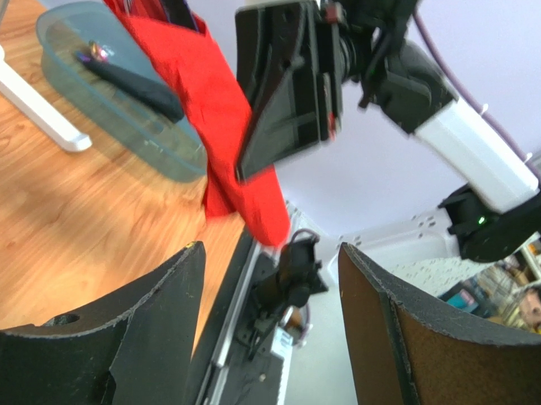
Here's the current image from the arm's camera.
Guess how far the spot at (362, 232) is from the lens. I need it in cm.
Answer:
around 55 centimetres
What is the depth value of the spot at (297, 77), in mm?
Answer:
around 240 millimetres
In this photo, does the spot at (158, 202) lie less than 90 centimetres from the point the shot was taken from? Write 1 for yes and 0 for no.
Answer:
1
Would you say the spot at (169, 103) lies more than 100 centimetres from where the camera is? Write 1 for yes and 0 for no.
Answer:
0
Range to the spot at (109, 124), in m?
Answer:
around 0.60 metres
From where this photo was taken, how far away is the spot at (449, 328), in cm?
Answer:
around 7 centimetres
